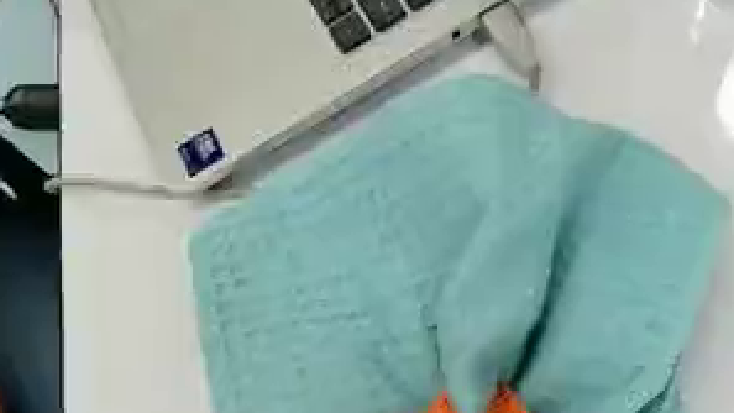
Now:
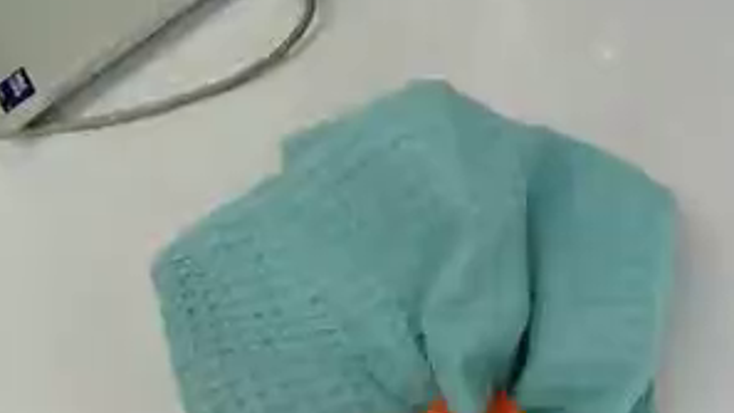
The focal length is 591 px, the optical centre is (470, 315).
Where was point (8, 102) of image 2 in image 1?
[193, 165]
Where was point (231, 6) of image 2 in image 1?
[436, 78]
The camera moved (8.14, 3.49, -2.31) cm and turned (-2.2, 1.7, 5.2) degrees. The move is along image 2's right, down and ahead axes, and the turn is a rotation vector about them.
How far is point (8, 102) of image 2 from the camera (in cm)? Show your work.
Same point in image 1: (193, 165)
Lens distortion: small
Corrected for the turn = (193, 165) rotated by (2.2, -1.7, -5.2) degrees = (155, 165)
Parallax in x = 155 - 8 = 147 px
Pixels from centre = 155 - 470 = -315 px
Depth = (focal length * move right - pixels from centre * move ahead) / parallax = (591 * 8.14 - (-315) * (-2.31)) / 147 = (4810.74 - 727.65) / 147 = 4083.09 / 147 = 27.8 cm
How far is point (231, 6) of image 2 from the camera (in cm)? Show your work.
Same point in image 1: (436, 78)
Lens distortion: small
Corrected for the turn = (436, 78) rotated by (2.2, -1.7, -5.2) degrees = (395, 56)
Parallax in x = 395 - 231 = 164 px
Pixels from centre = 395 - 470 = -75 px
Depth = (focal length * move right - pixels from centre * move ahead) / parallax = (591 * 8.14 - (-75) * (-2.31)) / 164 = (4810.74 - 173.25) / 164 = 4637.49 / 164 = 28.3 cm
